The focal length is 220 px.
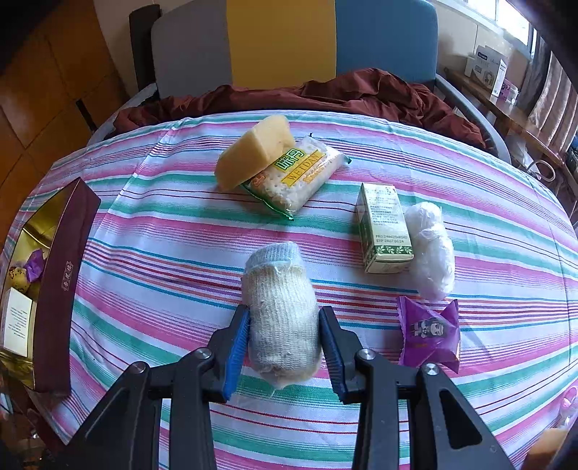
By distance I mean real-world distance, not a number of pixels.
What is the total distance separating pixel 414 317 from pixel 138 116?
66.1cm

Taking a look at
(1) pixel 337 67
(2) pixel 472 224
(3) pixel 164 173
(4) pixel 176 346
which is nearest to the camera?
(4) pixel 176 346

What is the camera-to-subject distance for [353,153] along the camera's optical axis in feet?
0.783

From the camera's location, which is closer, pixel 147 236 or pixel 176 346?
pixel 176 346

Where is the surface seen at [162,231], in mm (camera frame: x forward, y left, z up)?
(202, 125, 22)

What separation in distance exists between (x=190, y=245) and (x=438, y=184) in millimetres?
281

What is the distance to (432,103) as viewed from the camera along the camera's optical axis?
0.364m

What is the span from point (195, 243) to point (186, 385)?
0.501 feet

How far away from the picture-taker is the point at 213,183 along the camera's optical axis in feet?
0.750

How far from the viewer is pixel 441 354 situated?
4.22 inches

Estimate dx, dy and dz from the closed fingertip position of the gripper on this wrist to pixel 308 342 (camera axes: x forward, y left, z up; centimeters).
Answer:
(-3.2, -1.0, -0.5)

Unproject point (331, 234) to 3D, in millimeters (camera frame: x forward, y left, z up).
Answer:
(188, -40, 16)

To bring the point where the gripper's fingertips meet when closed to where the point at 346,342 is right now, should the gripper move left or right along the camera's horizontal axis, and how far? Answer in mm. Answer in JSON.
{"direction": "right", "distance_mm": 24}

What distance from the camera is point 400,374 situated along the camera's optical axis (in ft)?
0.219

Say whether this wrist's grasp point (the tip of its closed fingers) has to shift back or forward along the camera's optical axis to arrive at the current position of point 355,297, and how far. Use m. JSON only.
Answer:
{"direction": "forward", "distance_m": 0.031}

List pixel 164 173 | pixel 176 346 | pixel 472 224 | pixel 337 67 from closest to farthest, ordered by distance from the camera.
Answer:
pixel 176 346 < pixel 472 224 < pixel 164 173 < pixel 337 67

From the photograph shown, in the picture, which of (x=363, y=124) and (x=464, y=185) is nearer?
(x=464, y=185)

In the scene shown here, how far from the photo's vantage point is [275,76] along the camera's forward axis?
0.630 metres

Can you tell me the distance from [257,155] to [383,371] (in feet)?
0.549

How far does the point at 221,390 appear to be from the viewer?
6.1 centimetres

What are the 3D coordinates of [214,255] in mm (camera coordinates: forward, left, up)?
(184, 60, -2)

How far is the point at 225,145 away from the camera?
0.260 m

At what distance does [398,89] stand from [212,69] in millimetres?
692

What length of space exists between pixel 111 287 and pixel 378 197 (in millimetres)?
267

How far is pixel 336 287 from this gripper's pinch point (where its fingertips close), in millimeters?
53

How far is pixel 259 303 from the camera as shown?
105 millimetres

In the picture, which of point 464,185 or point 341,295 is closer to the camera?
point 341,295
